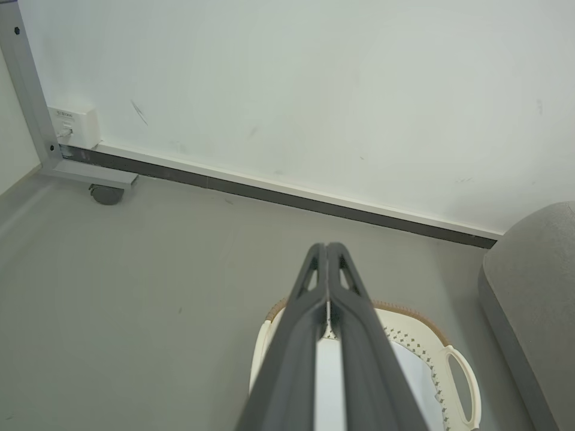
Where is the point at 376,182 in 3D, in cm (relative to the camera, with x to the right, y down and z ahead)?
(24.4, -9.2, 78.4)

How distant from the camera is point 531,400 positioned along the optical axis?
0.454 m

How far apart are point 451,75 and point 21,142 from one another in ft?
2.900

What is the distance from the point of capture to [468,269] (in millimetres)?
793

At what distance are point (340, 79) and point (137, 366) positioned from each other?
0.663m

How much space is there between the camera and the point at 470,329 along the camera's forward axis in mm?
635

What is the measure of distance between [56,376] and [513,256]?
2.754 feet

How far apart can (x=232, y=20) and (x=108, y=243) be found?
520mm

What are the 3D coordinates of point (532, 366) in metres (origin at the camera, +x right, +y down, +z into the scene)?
(0.440, 0.272, 0.457)

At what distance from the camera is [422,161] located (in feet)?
2.394

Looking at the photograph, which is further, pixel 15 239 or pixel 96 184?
pixel 96 184

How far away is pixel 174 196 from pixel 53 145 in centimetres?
26.5

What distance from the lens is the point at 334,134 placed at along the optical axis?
0.714m

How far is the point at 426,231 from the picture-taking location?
0.865 meters

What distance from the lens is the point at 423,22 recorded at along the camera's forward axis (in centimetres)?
55.0

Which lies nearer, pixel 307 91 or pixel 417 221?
pixel 307 91

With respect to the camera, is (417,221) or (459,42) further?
(417,221)

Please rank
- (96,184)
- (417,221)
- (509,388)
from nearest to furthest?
1. (509,388)
2. (96,184)
3. (417,221)

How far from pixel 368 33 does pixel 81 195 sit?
73.9 cm

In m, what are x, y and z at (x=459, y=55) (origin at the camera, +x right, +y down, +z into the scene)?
(0.357, -0.334, 0.575)

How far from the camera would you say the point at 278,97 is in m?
0.676

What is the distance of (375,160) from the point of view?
29.27 inches

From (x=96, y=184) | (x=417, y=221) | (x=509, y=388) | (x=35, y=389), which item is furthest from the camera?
(x=417, y=221)
